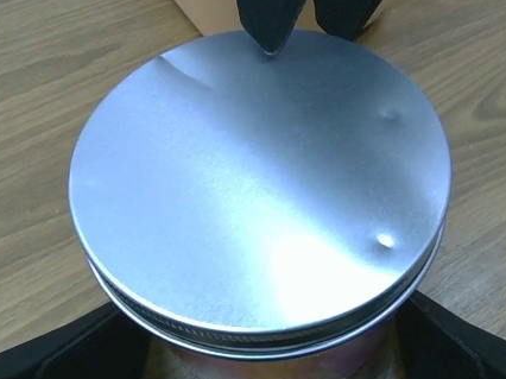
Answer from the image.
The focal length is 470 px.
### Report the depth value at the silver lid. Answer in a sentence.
I'd estimate 9.4cm.

